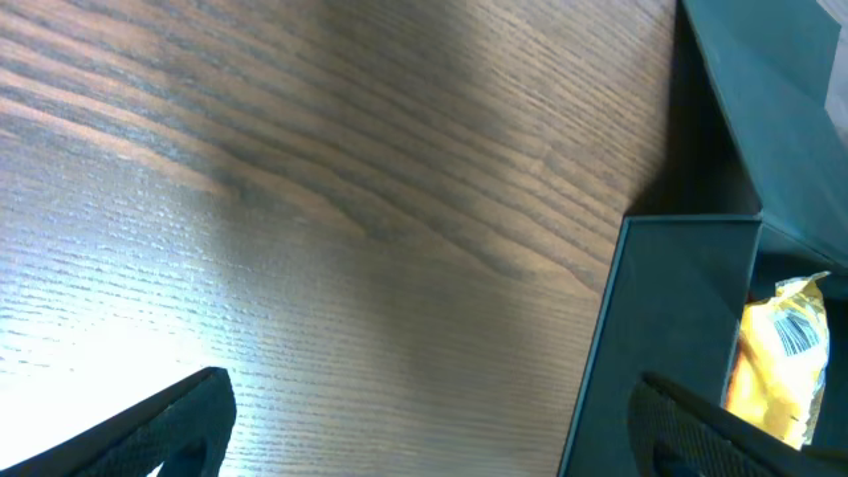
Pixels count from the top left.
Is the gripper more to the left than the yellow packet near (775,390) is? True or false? True.
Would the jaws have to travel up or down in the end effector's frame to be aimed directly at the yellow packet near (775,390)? down
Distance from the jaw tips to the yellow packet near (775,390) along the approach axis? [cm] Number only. 9.3
